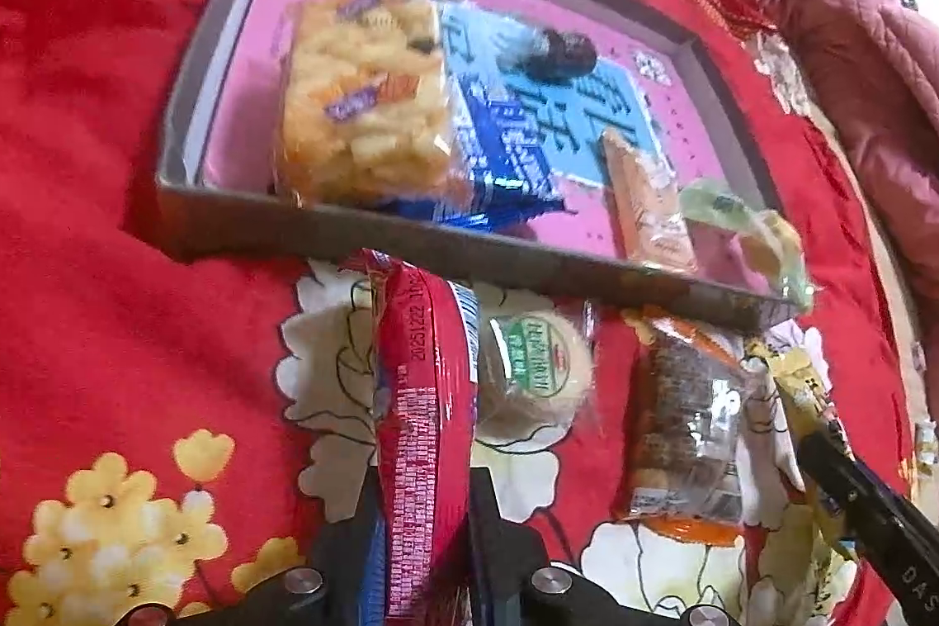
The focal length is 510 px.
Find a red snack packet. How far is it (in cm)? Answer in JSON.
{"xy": [427, 320], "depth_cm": 11.1}
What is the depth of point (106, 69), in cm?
14.5
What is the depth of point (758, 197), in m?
0.251
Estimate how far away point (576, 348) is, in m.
0.164
